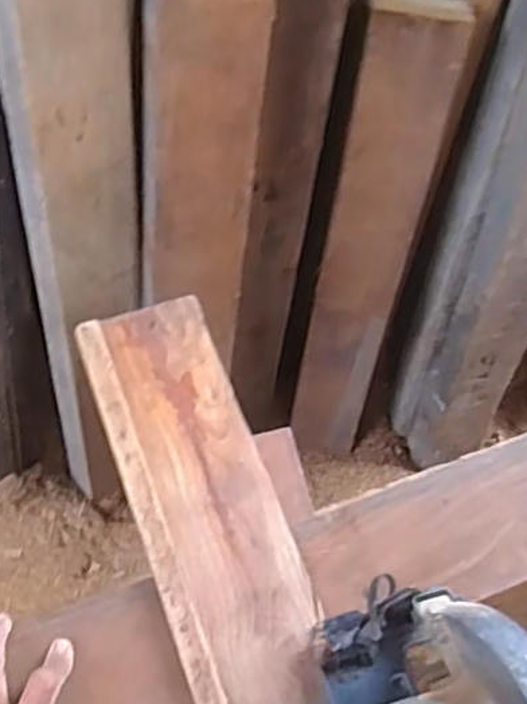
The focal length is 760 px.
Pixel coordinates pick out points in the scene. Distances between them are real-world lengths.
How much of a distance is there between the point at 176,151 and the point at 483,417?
2.245 ft

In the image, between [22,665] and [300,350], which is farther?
[300,350]

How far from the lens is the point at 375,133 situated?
35.57 inches

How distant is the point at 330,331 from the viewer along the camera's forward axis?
44.10 inches

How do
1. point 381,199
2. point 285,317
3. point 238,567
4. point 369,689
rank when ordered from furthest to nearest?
point 285,317, point 381,199, point 238,567, point 369,689

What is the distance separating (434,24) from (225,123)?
0.812ft

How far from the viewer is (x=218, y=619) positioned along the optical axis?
596 mm

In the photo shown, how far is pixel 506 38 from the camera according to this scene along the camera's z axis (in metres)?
0.867

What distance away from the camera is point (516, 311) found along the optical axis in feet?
3.442

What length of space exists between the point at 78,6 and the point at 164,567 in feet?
1.718

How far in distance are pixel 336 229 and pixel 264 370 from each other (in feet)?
0.918

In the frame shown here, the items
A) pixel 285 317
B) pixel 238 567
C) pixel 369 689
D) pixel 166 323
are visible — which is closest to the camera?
pixel 369 689

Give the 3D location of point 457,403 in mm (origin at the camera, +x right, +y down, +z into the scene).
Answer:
(299, 79, 1162)

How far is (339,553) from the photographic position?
63.2 centimetres

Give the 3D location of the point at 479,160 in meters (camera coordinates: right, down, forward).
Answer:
(0.269, -0.237, 0.954)

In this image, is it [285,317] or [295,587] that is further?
[285,317]

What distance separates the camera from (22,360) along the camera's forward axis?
41.89 inches

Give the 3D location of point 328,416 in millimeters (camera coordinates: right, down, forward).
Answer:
(106, 105, 1233)

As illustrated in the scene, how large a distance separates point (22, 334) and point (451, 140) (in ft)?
2.033

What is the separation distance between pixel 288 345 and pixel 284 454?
441mm

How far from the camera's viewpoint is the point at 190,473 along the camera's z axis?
66.0 centimetres

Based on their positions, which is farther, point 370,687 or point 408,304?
point 408,304

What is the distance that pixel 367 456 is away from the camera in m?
1.275
